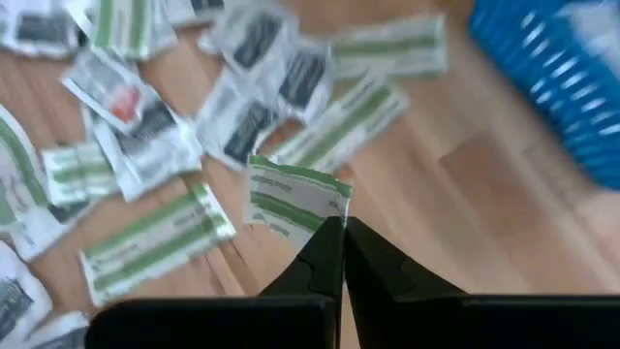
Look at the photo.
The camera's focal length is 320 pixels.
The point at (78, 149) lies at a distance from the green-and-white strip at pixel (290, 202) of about 15 cm.
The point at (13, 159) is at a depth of 19 cm.
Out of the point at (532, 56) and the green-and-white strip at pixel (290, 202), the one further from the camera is the point at (532, 56).
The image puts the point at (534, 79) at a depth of 17 cm.
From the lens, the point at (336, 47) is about 19 cm away.
